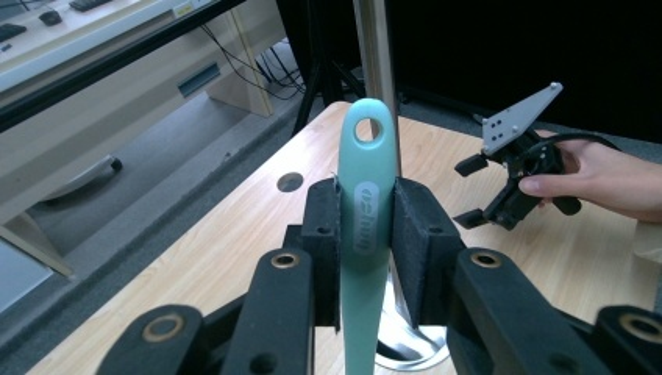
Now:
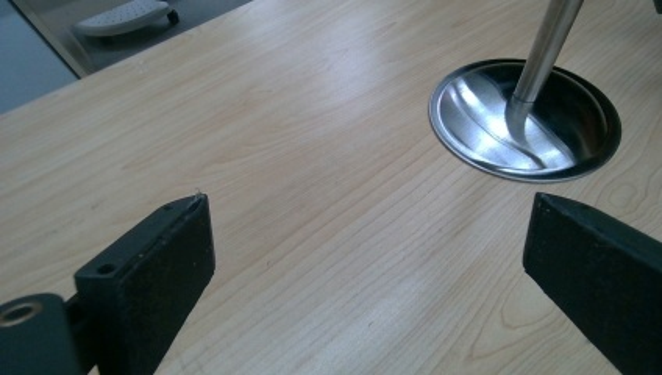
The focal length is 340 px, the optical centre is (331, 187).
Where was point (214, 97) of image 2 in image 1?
hidden
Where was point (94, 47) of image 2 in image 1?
[42, 211]
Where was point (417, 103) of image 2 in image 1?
hidden
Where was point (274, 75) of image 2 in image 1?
[228, 302]
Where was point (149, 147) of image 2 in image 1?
out of view
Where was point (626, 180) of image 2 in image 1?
hidden
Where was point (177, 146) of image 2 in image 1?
out of view
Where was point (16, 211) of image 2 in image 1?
out of view
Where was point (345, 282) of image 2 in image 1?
out of view
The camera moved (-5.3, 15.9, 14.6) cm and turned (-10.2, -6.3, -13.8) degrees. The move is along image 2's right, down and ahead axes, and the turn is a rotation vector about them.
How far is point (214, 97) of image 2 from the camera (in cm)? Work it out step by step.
In image 1: hidden, so can't triangulate
Estimated depth ~ 34.7 cm
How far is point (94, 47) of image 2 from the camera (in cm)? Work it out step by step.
In image 1: (42, 211)
Lens distortion: small
Corrected for the turn = (42, 211) rotated by (10.2, 6.3, 13.8) degrees = (105, 90)
Disparity in y = 90 - 47 = 43 px
Pixels from centre = 90 - 187 = -97 px
Depth = (focal length * move down - pixels from centre * move ahead) / disparity = (340 * 15.9 - (-97) * 14.6) / 43 = (5406 - (-1416.2)) / 43 = 6822.2 / 43 = 158.7 cm
